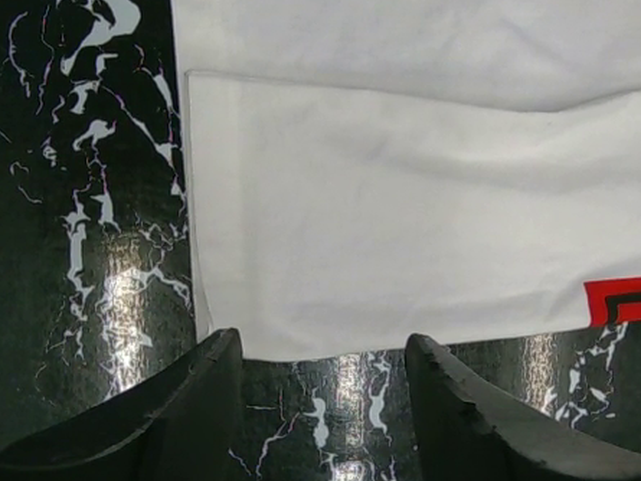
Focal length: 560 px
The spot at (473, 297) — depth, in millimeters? It's about 316 millimeters away.
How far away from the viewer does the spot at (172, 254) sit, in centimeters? The spot at (172, 254) sits about 29.4 centimeters away.
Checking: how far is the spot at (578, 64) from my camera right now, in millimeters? About 322 millimeters from the camera.
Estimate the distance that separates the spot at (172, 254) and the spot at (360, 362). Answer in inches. Straight line: 4.6 inches.
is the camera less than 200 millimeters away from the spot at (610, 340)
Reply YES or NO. NO
